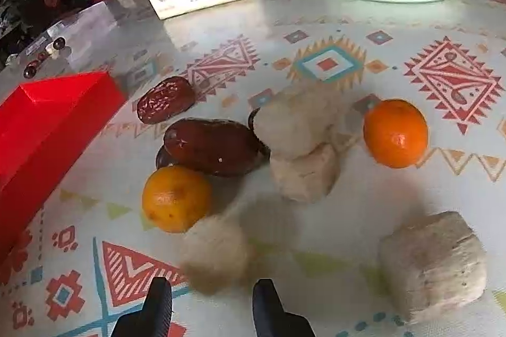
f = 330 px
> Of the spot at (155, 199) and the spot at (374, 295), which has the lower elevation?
the spot at (374, 295)
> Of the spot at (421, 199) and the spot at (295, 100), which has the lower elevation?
the spot at (421, 199)
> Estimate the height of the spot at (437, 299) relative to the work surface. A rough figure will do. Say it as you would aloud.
three centimetres
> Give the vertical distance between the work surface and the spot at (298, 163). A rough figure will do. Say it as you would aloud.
two centimetres
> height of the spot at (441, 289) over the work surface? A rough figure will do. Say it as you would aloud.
three centimetres
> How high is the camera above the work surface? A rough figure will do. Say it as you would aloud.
thirteen centimetres
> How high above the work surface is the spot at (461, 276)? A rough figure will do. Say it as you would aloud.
three centimetres
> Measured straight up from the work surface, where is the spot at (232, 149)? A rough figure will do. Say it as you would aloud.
three centimetres
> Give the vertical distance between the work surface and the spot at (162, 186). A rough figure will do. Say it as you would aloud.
three centimetres
